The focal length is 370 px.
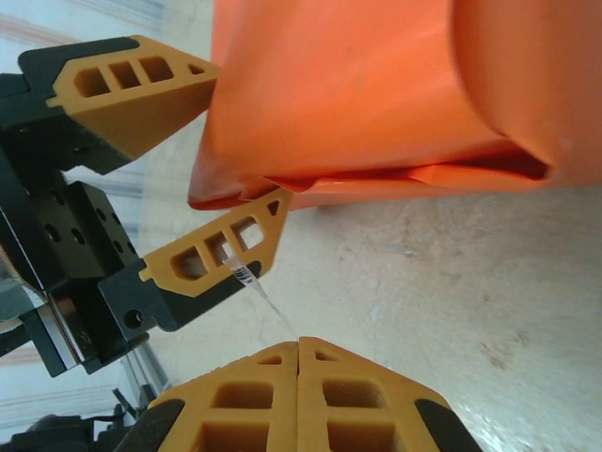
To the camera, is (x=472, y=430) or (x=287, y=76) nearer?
(x=287, y=76)

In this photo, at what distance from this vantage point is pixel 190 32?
48.0 centimetres

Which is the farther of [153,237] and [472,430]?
[153,237]

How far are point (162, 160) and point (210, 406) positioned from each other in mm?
542

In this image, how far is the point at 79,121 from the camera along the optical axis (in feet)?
0.418

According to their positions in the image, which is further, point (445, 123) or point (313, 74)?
point (313, 74)

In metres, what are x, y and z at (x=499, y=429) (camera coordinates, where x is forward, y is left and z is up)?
(0.122, -0.067, -0.068)

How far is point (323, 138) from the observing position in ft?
0.282

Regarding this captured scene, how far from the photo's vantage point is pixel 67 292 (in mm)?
120

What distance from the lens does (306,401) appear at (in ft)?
0.207

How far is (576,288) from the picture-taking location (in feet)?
0.353

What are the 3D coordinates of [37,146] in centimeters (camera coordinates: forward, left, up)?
(12.9, 9.2, 2.7)

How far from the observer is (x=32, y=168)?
12.7cm

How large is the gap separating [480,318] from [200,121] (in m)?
0.364

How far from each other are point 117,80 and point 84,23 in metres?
0.630

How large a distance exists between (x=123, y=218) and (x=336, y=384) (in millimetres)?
688

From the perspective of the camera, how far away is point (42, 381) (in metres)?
0.645
